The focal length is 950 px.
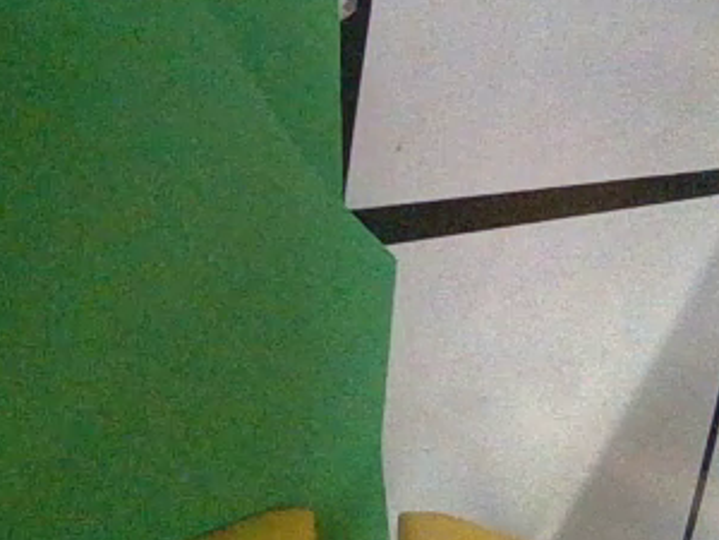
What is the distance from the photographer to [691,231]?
139 millimetres

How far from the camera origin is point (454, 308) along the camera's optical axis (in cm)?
10.3

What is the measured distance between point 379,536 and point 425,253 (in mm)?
30

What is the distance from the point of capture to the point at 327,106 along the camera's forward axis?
0.078 meters

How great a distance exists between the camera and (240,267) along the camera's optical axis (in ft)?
0.255

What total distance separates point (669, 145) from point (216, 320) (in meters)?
0.075

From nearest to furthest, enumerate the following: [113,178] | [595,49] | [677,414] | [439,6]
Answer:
[113,178], [439,6], [595,49], [677,414]

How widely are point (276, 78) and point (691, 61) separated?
72 millimetres

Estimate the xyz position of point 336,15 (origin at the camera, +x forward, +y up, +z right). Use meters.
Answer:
(0.076, 0.021, -0.002)

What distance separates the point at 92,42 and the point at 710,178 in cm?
10.3

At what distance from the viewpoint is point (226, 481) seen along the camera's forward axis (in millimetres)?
83

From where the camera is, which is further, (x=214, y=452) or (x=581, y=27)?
(x=581, y=27)

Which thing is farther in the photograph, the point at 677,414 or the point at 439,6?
the point at 677,414

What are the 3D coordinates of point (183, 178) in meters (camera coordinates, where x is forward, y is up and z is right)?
(0.071, 0.007, -0.013)

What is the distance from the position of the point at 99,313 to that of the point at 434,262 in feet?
0.130

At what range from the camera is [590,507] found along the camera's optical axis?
0.143 meters

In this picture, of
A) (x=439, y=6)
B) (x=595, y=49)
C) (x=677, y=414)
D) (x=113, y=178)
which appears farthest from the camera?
(x=677, y=414)

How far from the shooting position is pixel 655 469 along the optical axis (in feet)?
0.511

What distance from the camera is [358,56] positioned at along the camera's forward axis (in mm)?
82

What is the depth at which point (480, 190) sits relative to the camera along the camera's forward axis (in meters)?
0.100

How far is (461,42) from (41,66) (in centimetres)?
4.4

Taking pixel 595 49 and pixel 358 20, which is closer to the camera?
pixel 358 20

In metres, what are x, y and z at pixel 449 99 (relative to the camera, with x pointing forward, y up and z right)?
(0.092, 0.017, 0.009)
